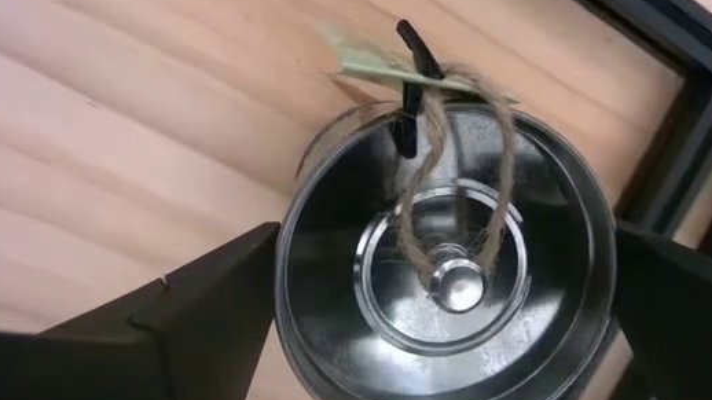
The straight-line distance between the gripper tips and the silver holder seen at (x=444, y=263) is 2.0 cm.
